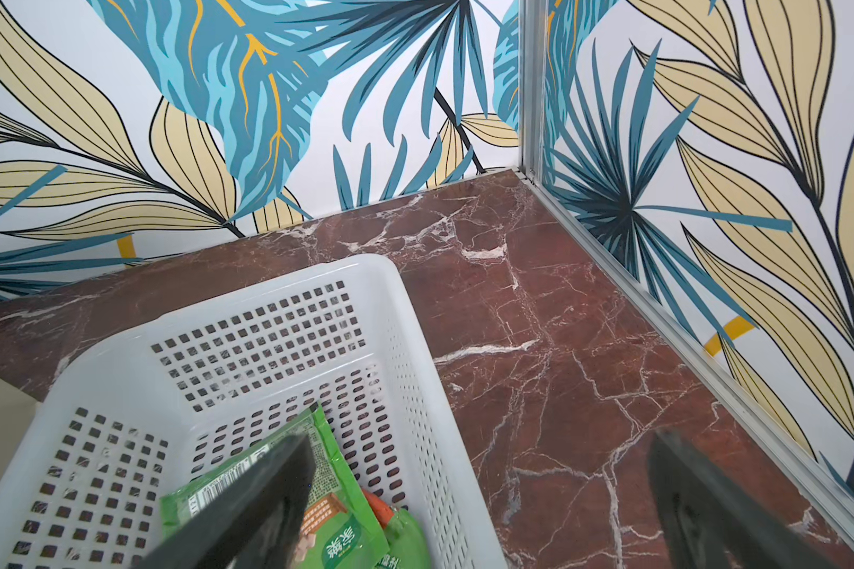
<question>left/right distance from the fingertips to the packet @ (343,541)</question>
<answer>left by 97 millimeters</answer>
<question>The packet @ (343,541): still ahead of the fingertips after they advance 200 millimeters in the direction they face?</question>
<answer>nope</answer>
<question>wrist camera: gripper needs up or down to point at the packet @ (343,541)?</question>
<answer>down</answer>
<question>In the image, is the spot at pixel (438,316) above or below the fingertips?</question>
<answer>above</answer>
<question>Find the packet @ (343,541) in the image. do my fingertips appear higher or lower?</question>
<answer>higher</answer>
